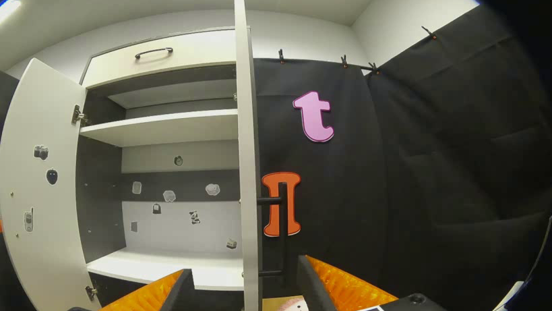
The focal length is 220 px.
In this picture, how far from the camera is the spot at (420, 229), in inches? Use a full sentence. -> Along the camera's viewing axis, the spot at (420, 229) is 21.5 in out.
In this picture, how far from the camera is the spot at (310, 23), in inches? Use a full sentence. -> Along the camera's viewing axis, the spot at (310, 23) is 47.3 in out.
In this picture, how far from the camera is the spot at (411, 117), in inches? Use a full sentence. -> Along the camera's viewing axis, the spot at (411, 117) is 25.4 in out.
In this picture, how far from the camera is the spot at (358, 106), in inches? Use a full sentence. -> Along the camera's viewing axis, the spot at (358, 106) is 30.1 in out.
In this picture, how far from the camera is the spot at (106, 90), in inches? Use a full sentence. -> Along the camera's viewing axis, the spot at (106, 90) is 13.6 in out.
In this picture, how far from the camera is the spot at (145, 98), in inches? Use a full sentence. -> Along the camera's viewing axis, the spot at (145, 98) is 17.3 in out.
